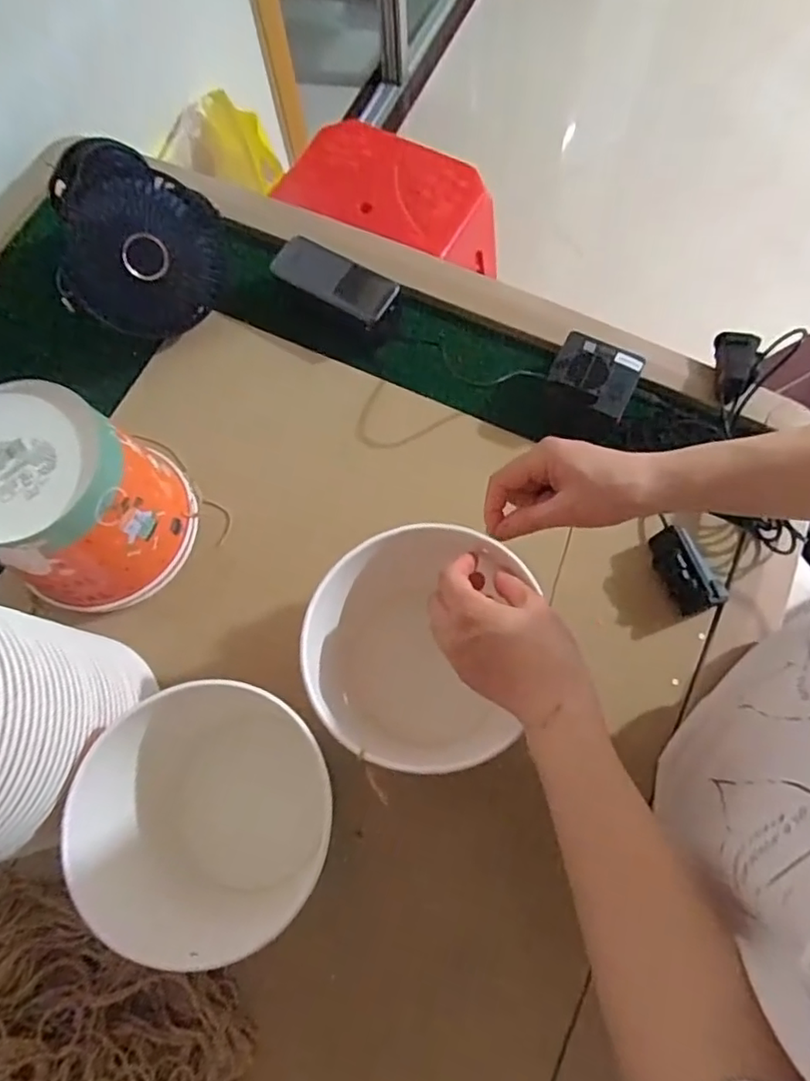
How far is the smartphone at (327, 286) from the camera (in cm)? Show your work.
Edge pixels: (279, 250), (389, 308)
Physical size across the line of sight ≈ 12.3 cm
Apparent size = √((389 − 279)² + (308 − 250)²) = 124 px
Focal length ≈ 620 px
Distance = focal length × physical size / apparent size = 620 × 12.3 / 124 = 61.5 cm
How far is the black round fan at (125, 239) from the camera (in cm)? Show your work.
Edge pixels: (132, 148), (132, 336)
Physical size across the line of sight ≈ 18.3 cm
Apparent size = 336 − 148 = 188 px
Distance = focal length × physical size / apparent size = 620 × 18.3 / 188 = 60.4 cm
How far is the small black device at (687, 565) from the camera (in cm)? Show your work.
Edge pixels: (656, 533), (709, 610)
Physical size across the line of sight ≈ 8.0 cm
Apparent size = √((709 − 656)² + (610 − 533)²) = 93 px
Distance = focal length × physical size / apparent size = 620 × 8.0 / 93 = 53.3 cm
